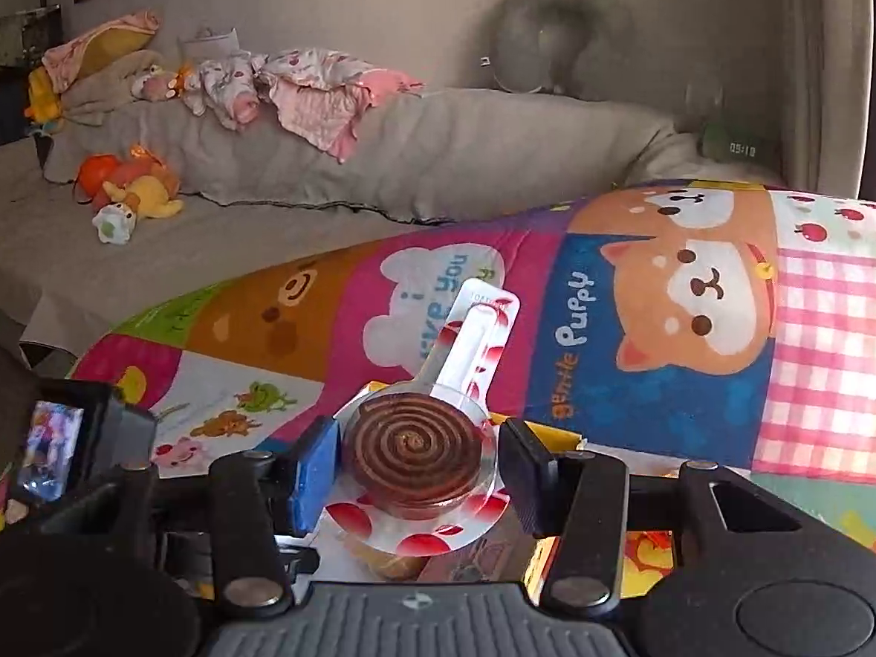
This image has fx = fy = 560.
To fit around the brown spiral lollipop at (411, 448), the fingers should spread 0.032 m.
The range from the camera to the brown spiral lollipop at (411, 448) is 0.133 m.
